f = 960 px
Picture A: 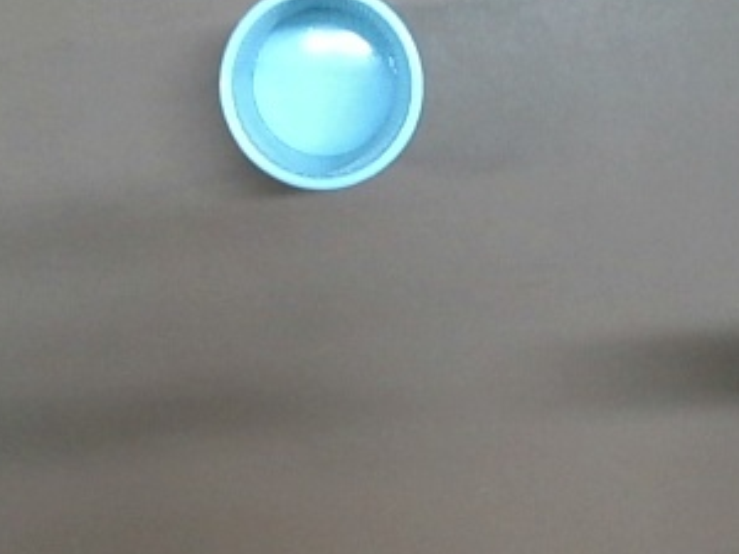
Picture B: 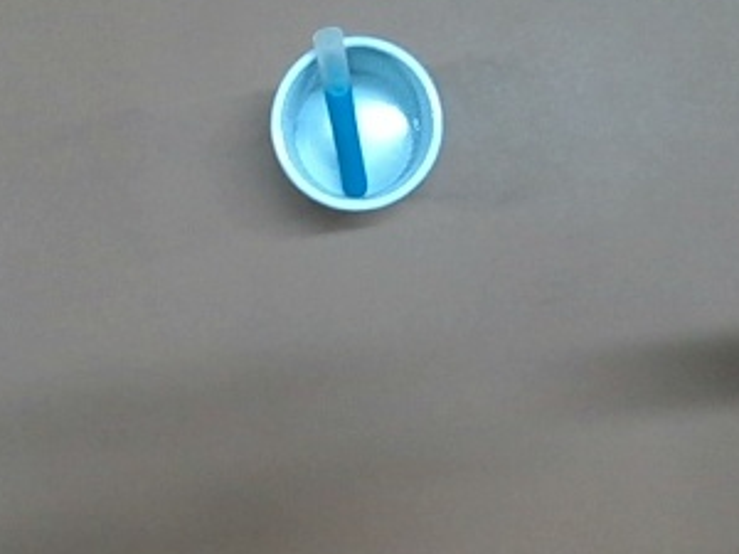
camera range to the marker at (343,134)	55.0 centimetres.
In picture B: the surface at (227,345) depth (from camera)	61.3 centimetres.
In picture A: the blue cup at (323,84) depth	51.6 centimetres.
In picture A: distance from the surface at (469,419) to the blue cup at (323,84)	20.8 centimetres.
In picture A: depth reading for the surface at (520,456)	56.6 centimetres.
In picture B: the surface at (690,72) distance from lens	60.4 centimetres.
